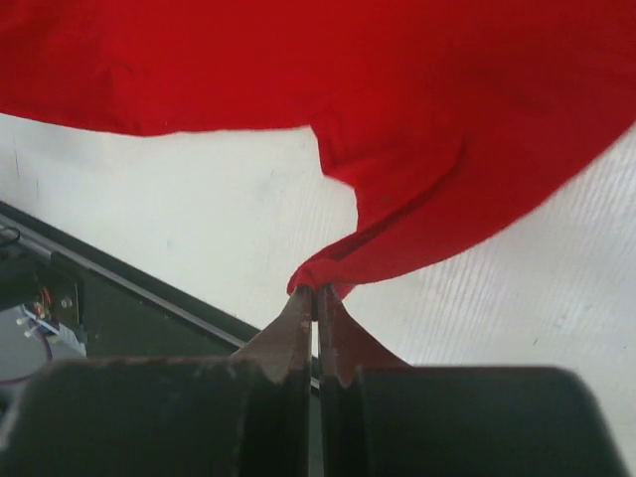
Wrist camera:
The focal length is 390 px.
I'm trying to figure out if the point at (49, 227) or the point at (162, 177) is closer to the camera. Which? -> the point at (162, 177)
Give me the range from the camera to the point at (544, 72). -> ~20.3 centimeters
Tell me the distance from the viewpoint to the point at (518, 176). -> ~22.4 centimeters
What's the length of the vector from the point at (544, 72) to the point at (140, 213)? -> ~35.8 centimeters
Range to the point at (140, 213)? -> ~38.9 centimeters
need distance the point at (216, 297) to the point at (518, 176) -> ~27.4 centimeters
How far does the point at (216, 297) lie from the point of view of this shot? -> ~36.9 centimeters
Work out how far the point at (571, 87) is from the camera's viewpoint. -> ~20.0 centimeters
